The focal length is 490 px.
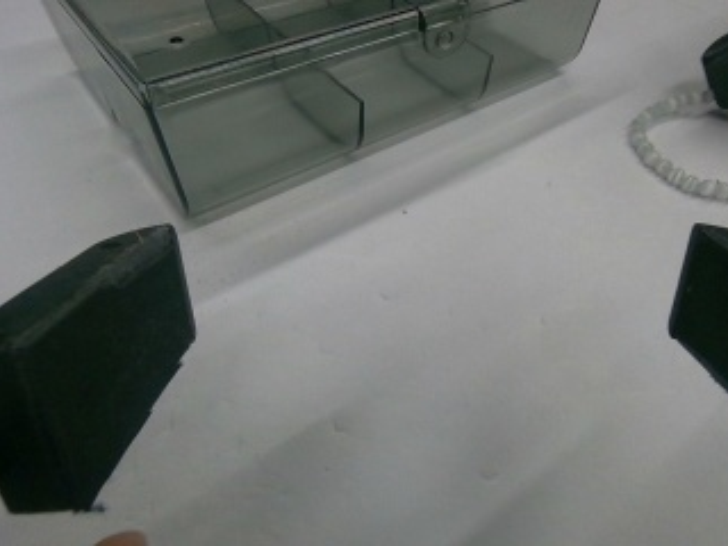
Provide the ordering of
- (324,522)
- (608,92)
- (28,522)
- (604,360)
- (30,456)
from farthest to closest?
(608,92), (604,360), (324,522), (28,522), (30,456)

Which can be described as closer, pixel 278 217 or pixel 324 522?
pixel 324 522

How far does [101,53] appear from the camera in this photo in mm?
137

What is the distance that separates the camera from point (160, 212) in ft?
0.522

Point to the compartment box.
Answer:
(301, 92)

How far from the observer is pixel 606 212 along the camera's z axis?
16.2cm

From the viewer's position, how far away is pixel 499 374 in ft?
0.408

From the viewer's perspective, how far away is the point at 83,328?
5.3 cm

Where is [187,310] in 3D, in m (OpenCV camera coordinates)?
(-0.025, 0.005, 0.073)

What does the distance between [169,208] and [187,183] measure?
0.022 m

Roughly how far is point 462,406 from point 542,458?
0.022 metres

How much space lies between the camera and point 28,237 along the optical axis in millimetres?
152

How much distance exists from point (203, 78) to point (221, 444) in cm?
8.7

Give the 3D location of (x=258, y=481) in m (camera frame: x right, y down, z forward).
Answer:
(-0.023, 0.045, 0.108)

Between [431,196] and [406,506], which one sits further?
[431,196]

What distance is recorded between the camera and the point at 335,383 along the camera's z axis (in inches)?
4.84

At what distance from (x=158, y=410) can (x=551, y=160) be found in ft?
0.500

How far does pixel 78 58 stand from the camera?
18.4 centimetres
